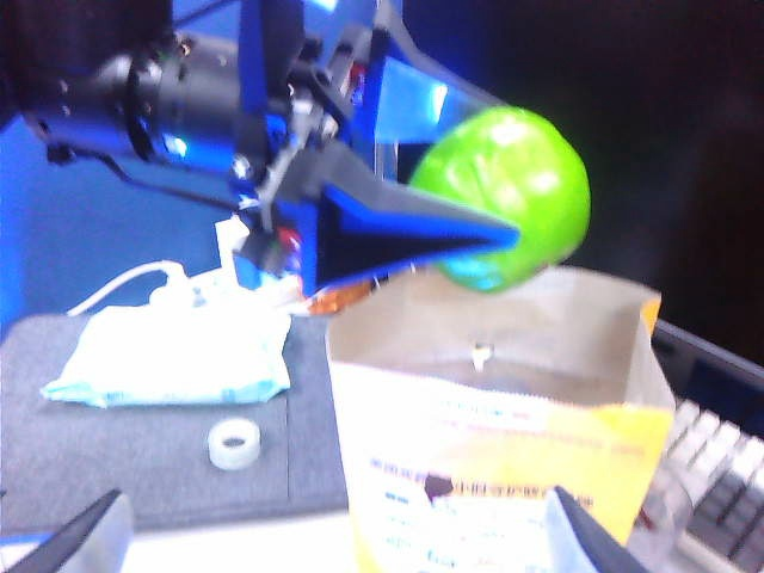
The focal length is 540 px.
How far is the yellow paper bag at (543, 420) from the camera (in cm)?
25.4
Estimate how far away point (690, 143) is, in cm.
38.3
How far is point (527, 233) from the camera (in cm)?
21.3
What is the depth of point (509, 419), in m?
0.243
